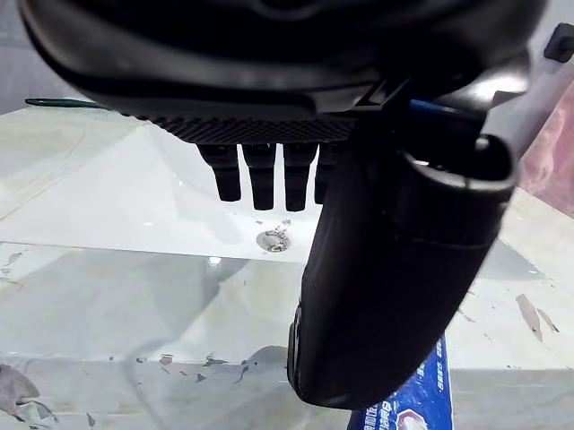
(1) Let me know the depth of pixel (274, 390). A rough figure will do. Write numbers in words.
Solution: Fourteen centimetres
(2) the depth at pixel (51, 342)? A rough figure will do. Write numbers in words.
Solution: Thirteen centimetres
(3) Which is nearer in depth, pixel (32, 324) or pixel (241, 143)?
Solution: Pixel (241, 143)
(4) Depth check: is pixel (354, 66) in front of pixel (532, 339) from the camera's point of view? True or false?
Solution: True
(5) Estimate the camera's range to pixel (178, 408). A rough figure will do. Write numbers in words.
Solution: Fourteen centimetres
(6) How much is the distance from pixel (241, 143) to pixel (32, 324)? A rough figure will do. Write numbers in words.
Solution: Fifteen centimetres
